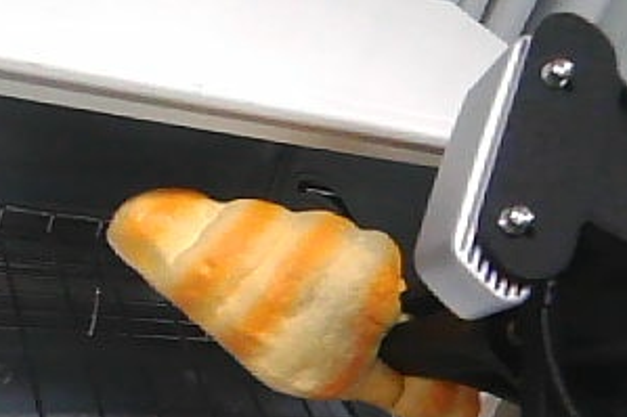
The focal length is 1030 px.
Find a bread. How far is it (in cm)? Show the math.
Location: (292, 290)
Edge pixels: (277, 389), (318, 211)
Size in the image = √((318 - 277)² + (389 - 211)²) = 183 px
Physical size ≈ 6.6 cm
Depth = focal length × physical size / size in the image = 1030 × 6.6 / 183 = 37.1 cm
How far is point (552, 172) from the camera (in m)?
0.24
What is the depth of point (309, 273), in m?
0.35
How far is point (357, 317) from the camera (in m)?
0.35
